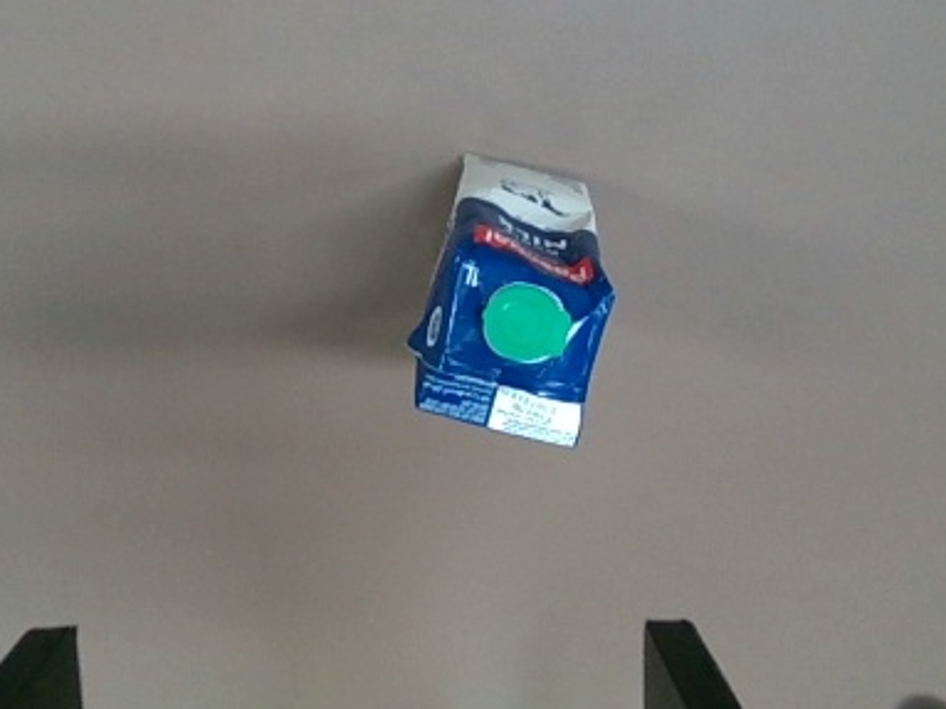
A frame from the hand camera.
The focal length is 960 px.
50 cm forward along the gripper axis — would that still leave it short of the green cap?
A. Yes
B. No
B
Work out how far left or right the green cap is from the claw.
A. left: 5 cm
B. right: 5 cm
B
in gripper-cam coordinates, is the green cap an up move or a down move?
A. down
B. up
B
